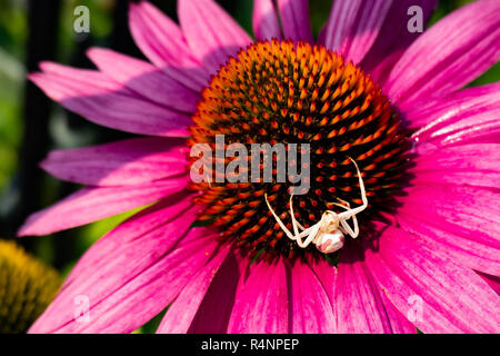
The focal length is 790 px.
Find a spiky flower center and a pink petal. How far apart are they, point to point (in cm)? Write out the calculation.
Spiky flower center: at (298, 116), depth: about 12.6 cm
Pink petal: at (132, 286), depth: about 12.5 cm
Gap across the image: about 3.8 cm
Depth gap = 12.6 - 12.5 = 0.1 cm
Straight-line distance = sqrt(gap across the image^2 + depth gap^2) = sqrt(3.8^2 + 0.1^2) = 3.8 cm
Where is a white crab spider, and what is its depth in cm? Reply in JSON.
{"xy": [327, 224], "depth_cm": 11.8}
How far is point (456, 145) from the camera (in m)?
0.128
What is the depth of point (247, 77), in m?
0.135
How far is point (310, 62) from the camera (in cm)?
13.2
